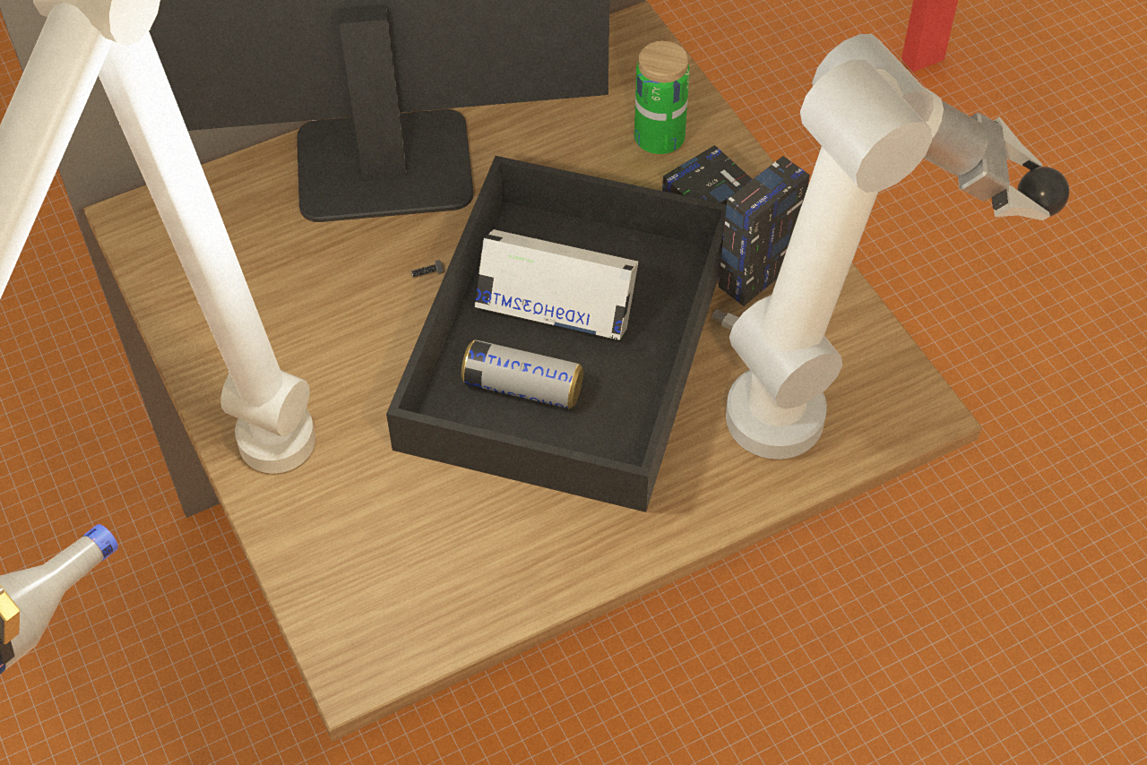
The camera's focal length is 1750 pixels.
<question>What is the true 3D distance from the monitor at pixel x=376, y=83 to the jar at pixel x=661, y=97? No need to be exact.</question>
<answer>1ft</answer>
<question>What is the true 3D distance from the spot at x=39, y=188 to the spot at x=977, y=107? No need to be exact.</question>
<answer>8ft</answer>
<question>What is the true 3D distance from the spot at x=204, y=179 to the spot at x=494, y=90? No need to be exact.</question>
<answer>2ft</answer>
<question>What is the true 3D distance from the spot at x=621, y=320 to the spot at x=965, y=200? No need to be exact.</question>
<answer>5ft</answer>
